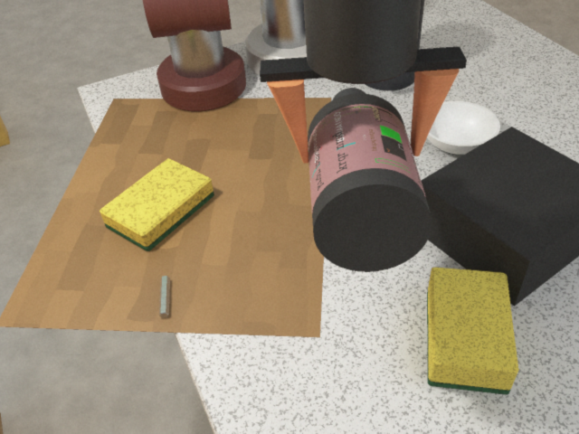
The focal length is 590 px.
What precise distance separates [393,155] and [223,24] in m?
0.390

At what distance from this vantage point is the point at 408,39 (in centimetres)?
32.0

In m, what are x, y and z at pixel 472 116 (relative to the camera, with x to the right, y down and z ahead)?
(0.205, -0.113, 0.657)

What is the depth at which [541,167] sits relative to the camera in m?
0.523

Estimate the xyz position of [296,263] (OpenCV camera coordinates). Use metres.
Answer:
(0.006, 0.043, 0.536)

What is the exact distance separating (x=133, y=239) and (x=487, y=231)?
1.047 ft

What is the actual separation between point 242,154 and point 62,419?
0.749m

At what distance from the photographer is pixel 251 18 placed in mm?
2265

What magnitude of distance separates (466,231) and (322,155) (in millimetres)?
189

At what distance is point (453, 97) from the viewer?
71.3cm

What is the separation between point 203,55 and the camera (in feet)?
2.268

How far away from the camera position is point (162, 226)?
21.93 inches

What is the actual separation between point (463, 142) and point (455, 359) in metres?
0.299

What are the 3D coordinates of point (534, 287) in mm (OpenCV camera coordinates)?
(206, 60, 494)

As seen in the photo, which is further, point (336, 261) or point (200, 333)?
point (200, 333)

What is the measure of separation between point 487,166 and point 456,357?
0.628ft

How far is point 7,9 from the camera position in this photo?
244.9cm

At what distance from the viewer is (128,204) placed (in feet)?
1.868

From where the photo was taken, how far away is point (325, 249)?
1.162ft
